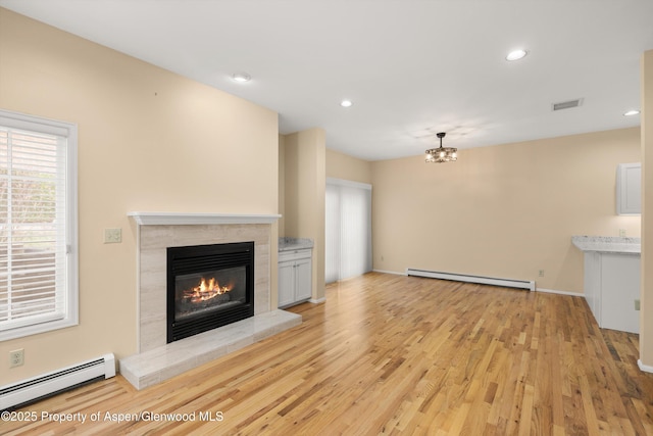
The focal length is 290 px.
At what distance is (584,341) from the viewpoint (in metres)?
3.32

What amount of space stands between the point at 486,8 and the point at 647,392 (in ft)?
10.6

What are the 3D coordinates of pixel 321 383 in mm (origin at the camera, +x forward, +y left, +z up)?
(2469, 39, -1392)

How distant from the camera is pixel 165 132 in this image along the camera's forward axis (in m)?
2.99

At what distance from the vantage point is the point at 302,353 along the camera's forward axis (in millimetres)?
3000

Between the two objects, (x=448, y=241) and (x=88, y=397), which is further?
(x=448, y=241)

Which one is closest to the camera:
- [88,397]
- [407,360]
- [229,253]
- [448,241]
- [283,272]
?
[88,397]

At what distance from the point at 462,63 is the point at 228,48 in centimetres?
222

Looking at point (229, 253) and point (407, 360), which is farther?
point (229, 253)

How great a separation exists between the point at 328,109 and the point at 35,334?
3762 mm

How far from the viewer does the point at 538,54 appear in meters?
2.68

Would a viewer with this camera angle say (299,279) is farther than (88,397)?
Yes

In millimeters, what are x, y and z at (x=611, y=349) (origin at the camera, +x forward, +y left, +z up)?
(3104, -3019, -1393)

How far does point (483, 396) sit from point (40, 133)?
4.03 metres

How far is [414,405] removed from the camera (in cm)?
218

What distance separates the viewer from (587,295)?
15.6 feet

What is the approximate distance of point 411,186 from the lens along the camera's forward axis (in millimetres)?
7016

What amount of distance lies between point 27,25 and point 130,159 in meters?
1.14

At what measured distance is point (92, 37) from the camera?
246 cm

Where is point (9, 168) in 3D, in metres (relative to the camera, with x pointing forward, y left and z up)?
(2.15, 2.32, 0.36)

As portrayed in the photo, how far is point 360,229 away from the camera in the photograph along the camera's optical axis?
7.28 metres

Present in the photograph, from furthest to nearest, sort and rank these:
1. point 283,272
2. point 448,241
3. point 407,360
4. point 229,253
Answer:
point 448,241, point 283,272, point 229,253, point 407,360

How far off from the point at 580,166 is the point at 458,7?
4.71m
